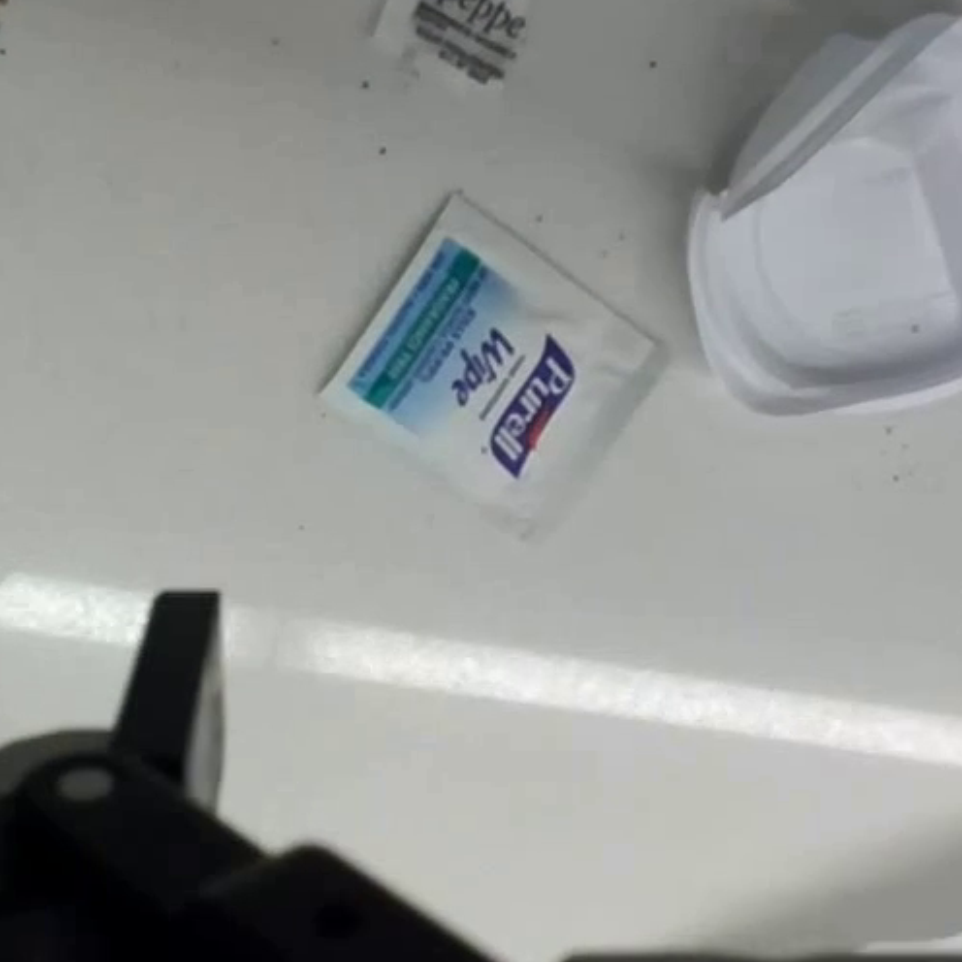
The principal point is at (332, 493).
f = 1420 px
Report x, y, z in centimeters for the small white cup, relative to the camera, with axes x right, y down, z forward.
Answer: 11.3, -5.4, 29.8
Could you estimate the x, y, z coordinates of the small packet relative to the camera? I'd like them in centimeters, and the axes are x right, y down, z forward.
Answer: 2.4, -9.6, 28.6
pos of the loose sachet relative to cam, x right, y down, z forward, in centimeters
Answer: 3.5, -2.7, 30.2
